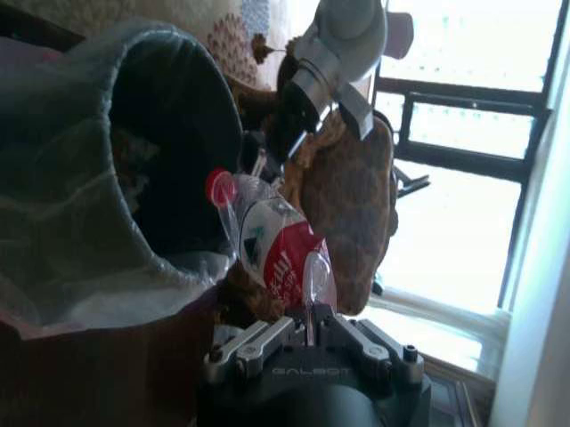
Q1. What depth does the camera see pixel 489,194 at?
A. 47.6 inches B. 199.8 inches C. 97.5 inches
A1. C

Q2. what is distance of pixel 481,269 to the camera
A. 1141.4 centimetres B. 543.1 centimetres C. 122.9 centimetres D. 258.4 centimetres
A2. D

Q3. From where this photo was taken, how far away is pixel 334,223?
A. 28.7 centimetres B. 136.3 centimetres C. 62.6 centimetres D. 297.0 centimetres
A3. B

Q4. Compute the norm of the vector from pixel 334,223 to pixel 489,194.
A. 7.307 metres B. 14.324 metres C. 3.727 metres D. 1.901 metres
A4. D

